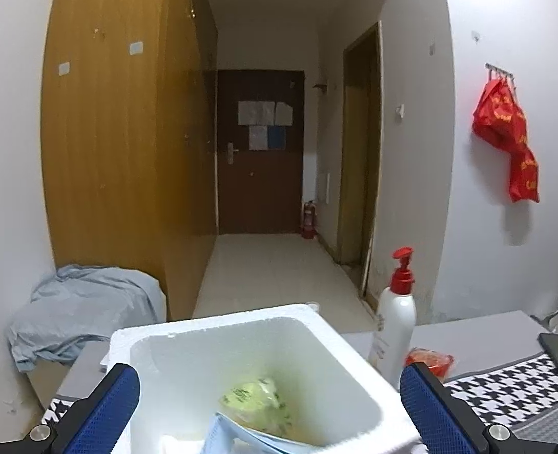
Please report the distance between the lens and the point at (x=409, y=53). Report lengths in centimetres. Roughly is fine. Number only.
151
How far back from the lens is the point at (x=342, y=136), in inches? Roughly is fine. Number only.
109
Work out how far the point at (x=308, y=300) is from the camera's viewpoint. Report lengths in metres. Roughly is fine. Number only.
2.26
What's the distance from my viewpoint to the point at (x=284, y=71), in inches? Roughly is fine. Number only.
139
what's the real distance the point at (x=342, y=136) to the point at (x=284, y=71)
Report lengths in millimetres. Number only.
1416
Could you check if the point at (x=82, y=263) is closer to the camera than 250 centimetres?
Yes
